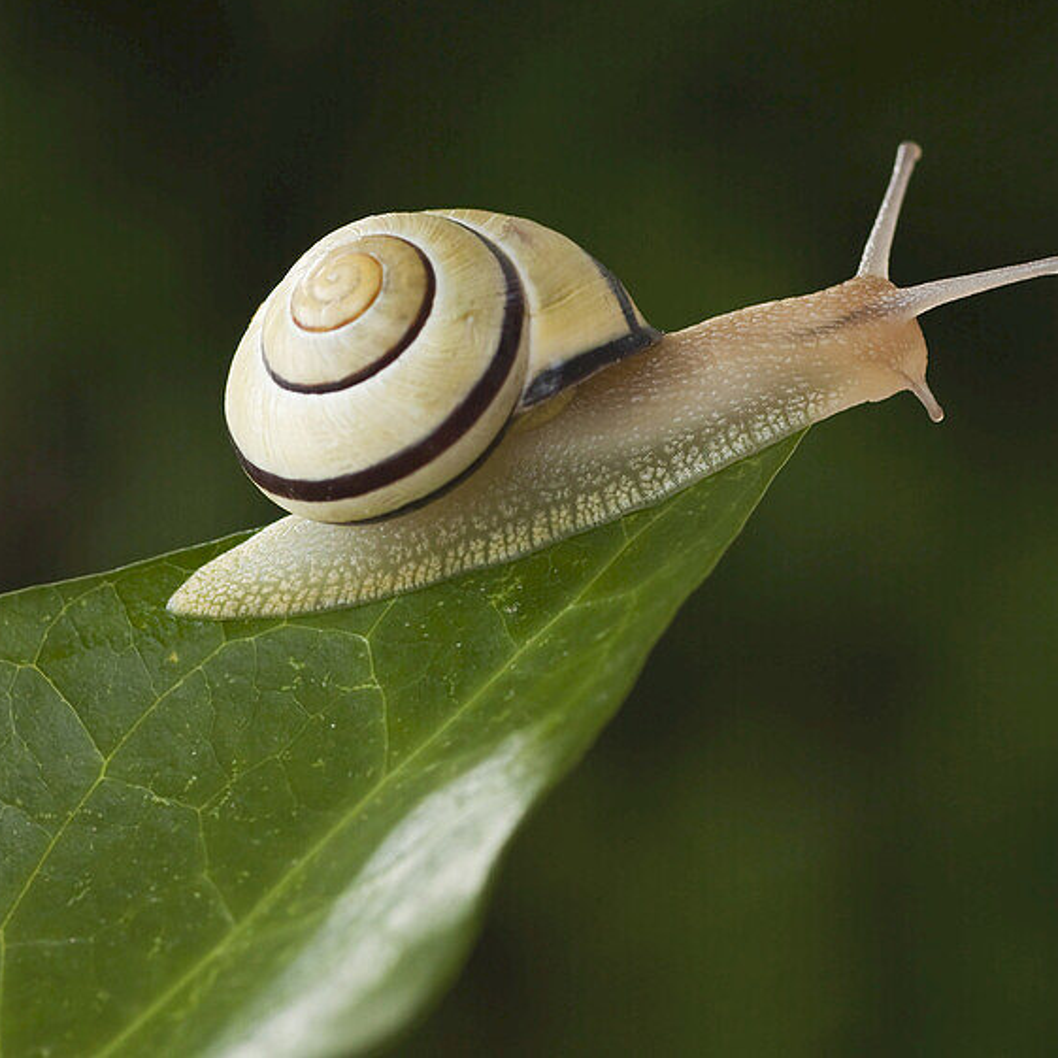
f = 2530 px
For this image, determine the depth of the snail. 0.129 m
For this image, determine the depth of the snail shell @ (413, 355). 0.124 m
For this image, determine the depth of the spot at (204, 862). 0.090 m
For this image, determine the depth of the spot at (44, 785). 0.091 m
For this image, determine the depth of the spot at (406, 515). 0.123 m
